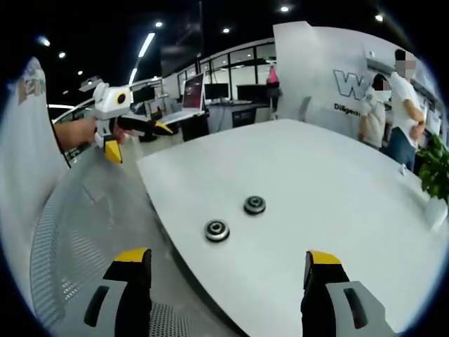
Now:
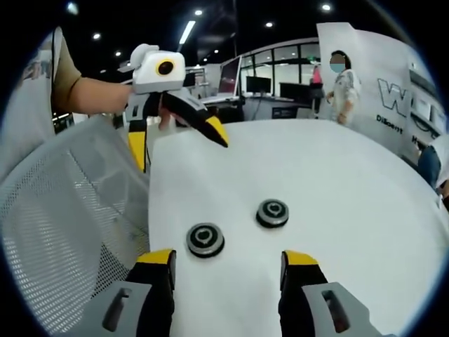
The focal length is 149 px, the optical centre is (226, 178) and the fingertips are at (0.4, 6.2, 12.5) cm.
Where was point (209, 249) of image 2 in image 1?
[222, 235]
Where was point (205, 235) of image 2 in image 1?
[217, 227]
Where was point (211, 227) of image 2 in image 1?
[220, 221]
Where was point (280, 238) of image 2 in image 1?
[262, 221]
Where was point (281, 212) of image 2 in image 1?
[260, 203]
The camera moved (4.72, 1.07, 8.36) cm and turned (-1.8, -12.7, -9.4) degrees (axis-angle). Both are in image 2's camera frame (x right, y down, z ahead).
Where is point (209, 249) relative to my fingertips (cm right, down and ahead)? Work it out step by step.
In image 1: (222, 235)
Lens distortion: small
Without the rotation = (222, 235) rotated by (1.8, 12.7, 9.4) degrees = (246, 232)
Parallax in x = 246 - 209 = 37 px
Pixels from centre = 246 - 226 = 20 px
Depth = (focal length · move right - pixels from centre · move ahead) / parallax = (149 · 4.72 - 20 · 8.36) / 37 = (703.28 - 167.2) / 37 = 536.08 / 37 = 14.5 cm
Right of the camera ≈ -1.8 cm
Down from the camera ≈ 7.5 cm
Offset = (right, down, depth) - fingertips = (-1.8, 7.5, 14.5) - (0.4, 6.2, 12.5) = (-2.2, 1.3, 2.0) cm
Between the fingers? no
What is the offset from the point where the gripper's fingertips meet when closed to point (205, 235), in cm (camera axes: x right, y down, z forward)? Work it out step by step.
In image 1: (217, 227)
Lens distortion: small
Without the rotation = (217, 227) rotated by (1.8, 12.7, 9.4) degrees = (242, 223)
Parallax in x = 242 - 205 = 37 px
Pixels from centre = 242 - 226 = 16 px
Depth = (focal length · move right - pixels from centre · move ahead) / parallax = (149 · 4.72 - 16 · 8.36) / 37 = (703.28 - 133.76) / 37 = 569.52 / 37 = 15.4 cm
Right of the camera ≈ -2.3 cm
Down from the camera ≈ 6.3 cm
Offset = (right, down, depth) - fingertips = (-2.3, 6.3, 15.4) - (0.4, 6.2, 12.5) = (-2.7, 0.1, 2.9) cm
Between the fingers? no
